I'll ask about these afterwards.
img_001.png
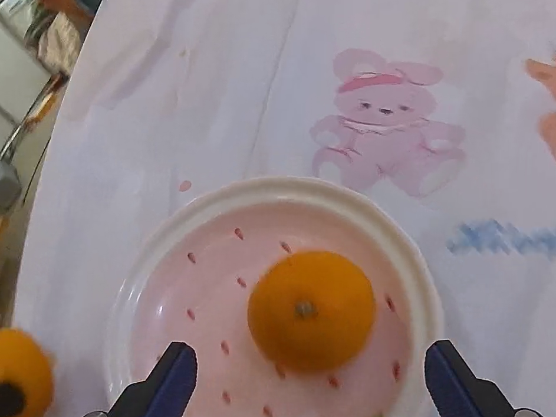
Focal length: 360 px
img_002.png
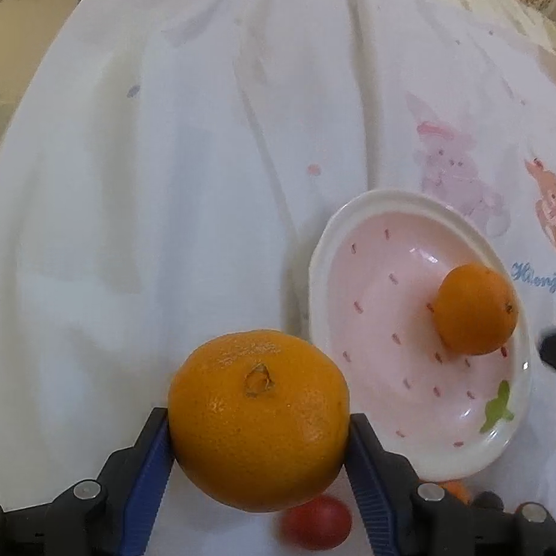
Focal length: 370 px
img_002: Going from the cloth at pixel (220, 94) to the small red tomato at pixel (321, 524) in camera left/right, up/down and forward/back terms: 0.059 m right, 0.270 m down and 0.071 m back.
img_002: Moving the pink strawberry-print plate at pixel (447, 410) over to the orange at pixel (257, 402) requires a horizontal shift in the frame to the left.
